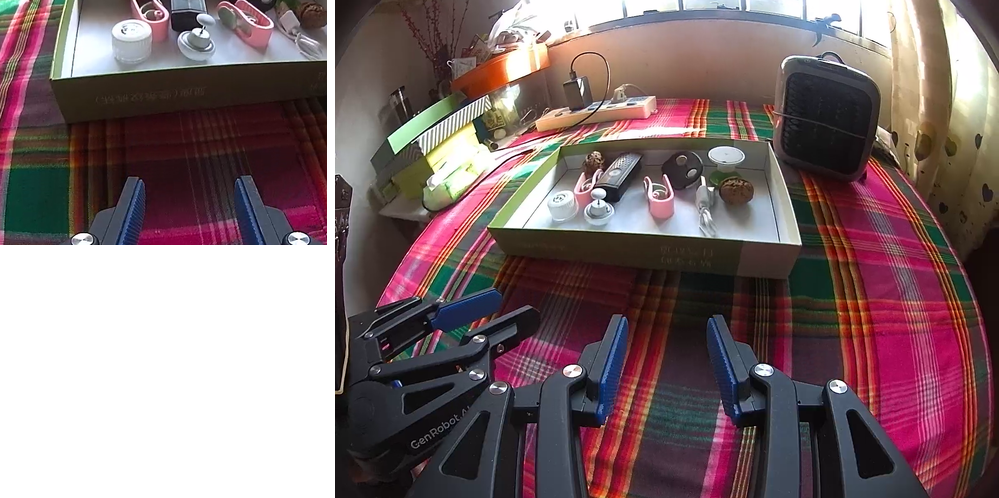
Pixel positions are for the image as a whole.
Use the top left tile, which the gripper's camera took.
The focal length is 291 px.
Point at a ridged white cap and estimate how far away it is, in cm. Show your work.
Position in the image: (132, 40)
Endpoints: (111, 42), (152, 42)
Apparent span = 152 - 111 = 41 px
Physical span ≈ 2.6 cm
Depth = focal length · physical span / apparent span = 291 · 2.6 / 41 = 18.5 cm
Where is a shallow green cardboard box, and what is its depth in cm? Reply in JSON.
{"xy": [212, 93], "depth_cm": 16.1}
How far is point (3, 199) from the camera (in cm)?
12.7
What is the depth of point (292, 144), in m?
0.164
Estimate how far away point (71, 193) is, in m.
0.135
